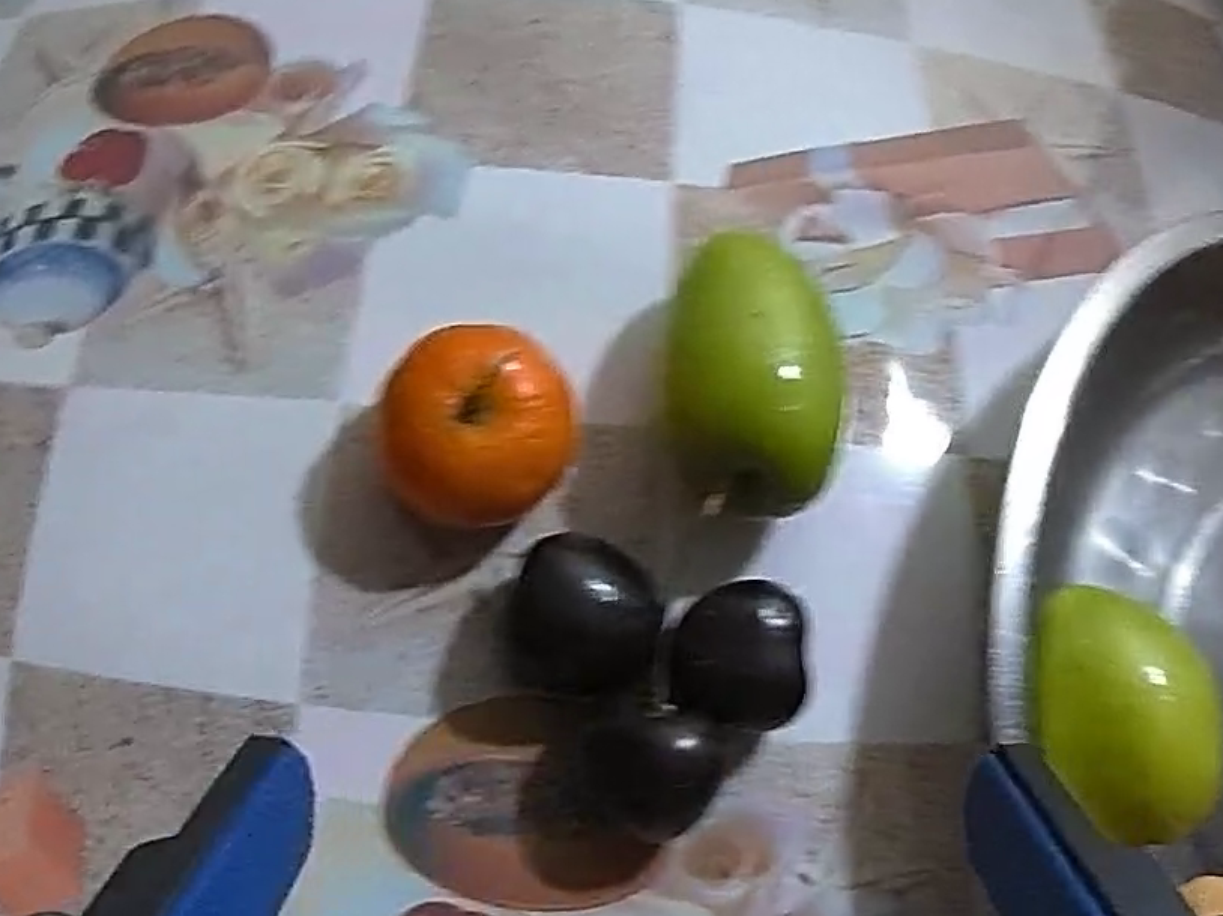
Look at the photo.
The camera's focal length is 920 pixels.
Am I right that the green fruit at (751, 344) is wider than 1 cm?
yes
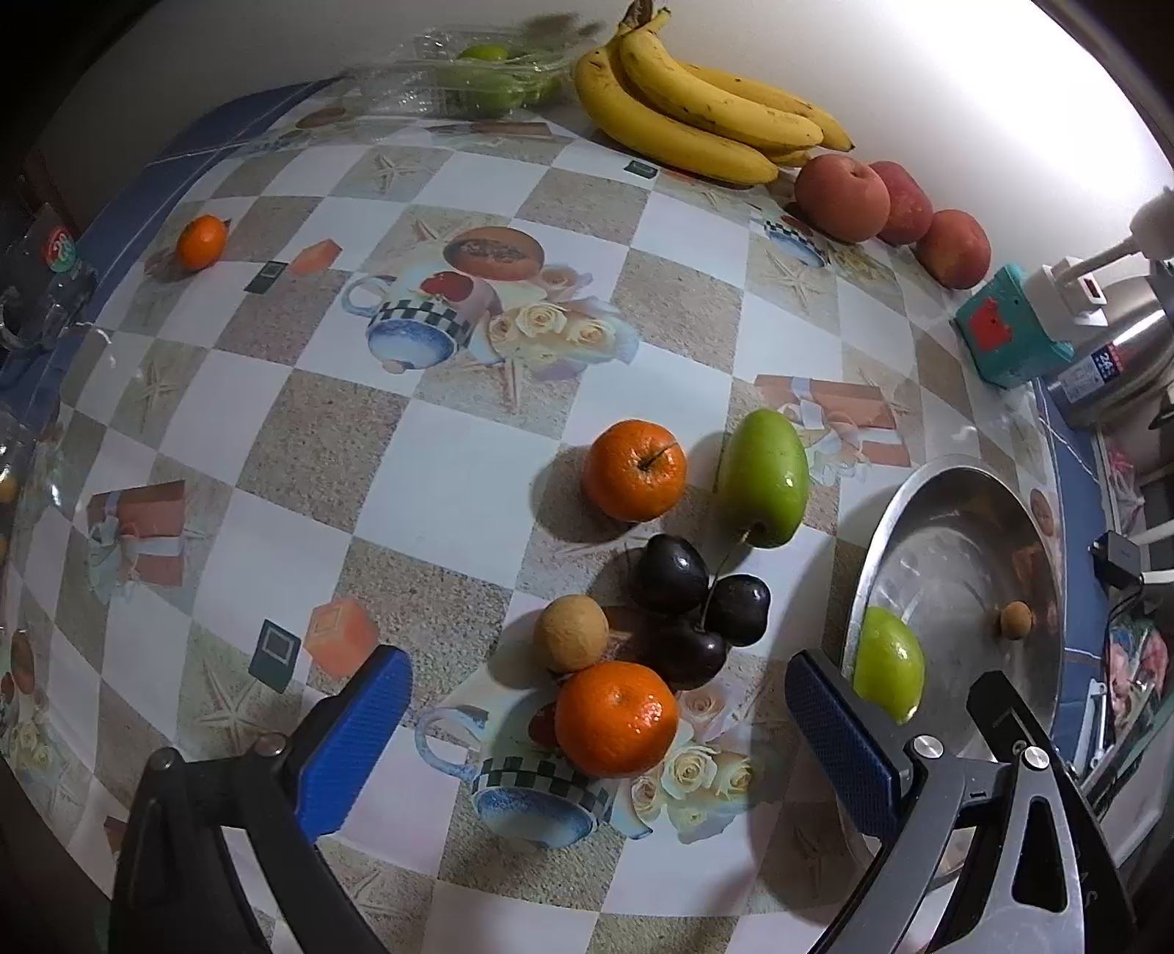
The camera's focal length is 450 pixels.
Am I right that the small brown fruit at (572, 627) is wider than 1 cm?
yes
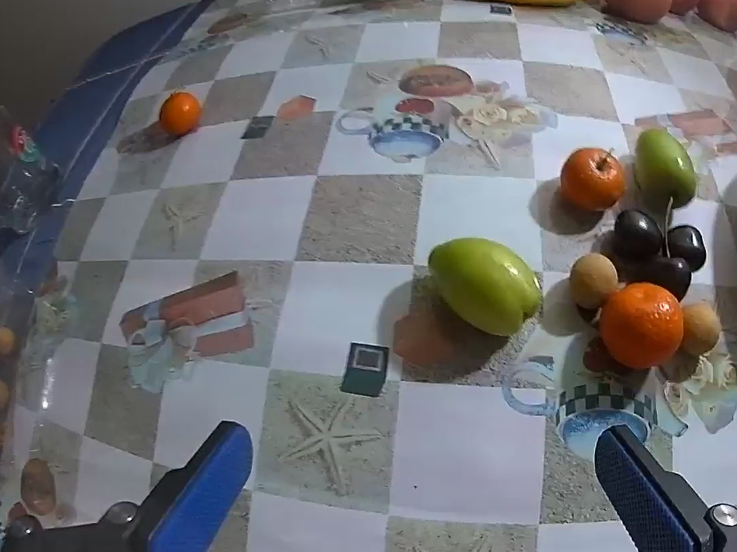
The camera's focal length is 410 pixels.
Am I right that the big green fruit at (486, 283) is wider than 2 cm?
yes
